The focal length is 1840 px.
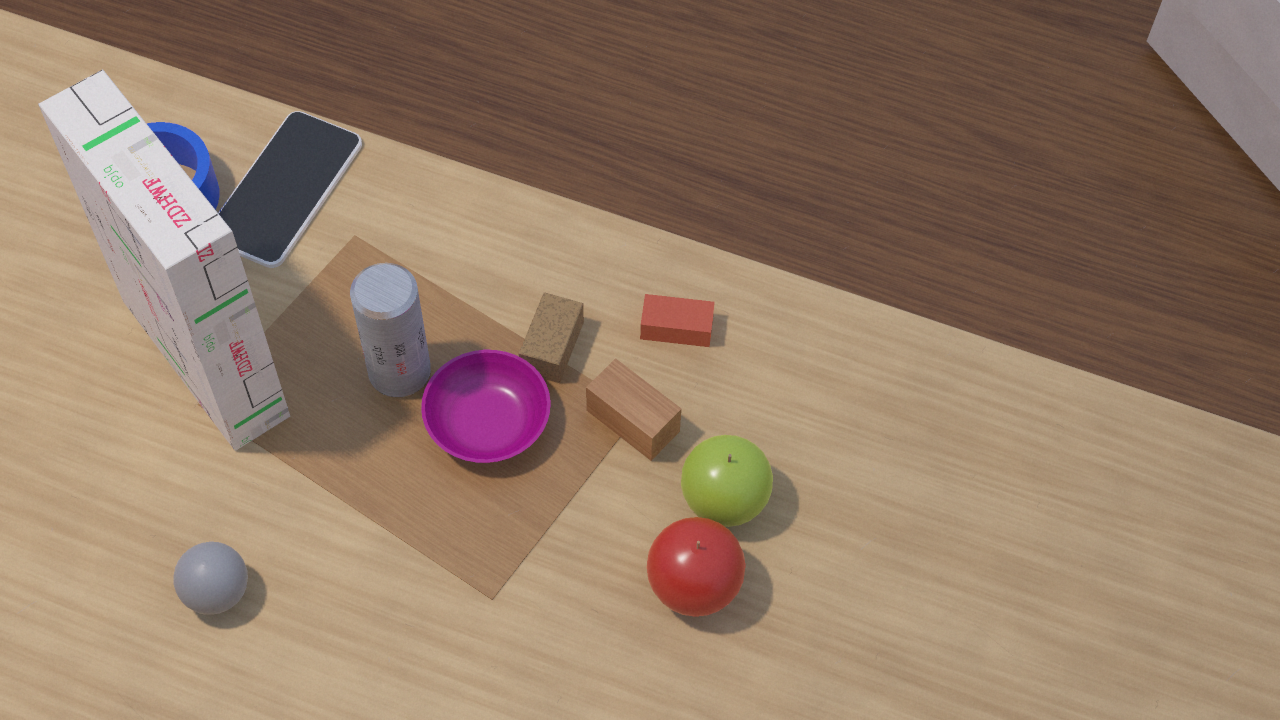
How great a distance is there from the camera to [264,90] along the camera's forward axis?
2562 millimetres

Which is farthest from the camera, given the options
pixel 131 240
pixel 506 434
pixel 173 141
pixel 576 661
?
pixel 173 141

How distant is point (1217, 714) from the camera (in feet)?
4.665

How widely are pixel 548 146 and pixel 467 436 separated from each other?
41.52 inches

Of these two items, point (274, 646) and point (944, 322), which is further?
point (944, 322)

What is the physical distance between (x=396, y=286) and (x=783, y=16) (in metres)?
1.334

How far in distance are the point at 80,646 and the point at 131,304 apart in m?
0.296

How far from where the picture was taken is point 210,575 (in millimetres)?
1409

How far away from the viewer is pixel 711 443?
146.5cm

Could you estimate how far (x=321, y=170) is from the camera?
1660 millimetres

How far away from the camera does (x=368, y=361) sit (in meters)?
1.511

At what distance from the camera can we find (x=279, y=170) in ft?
5.442

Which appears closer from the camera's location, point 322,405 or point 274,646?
point 274,646

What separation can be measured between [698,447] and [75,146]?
1.730ft

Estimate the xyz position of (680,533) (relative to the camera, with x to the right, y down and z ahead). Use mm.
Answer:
(31, 134, 1418)

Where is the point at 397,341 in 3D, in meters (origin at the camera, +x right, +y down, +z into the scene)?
(-0.194, -0.015, 1.469)

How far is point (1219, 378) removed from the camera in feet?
7.712
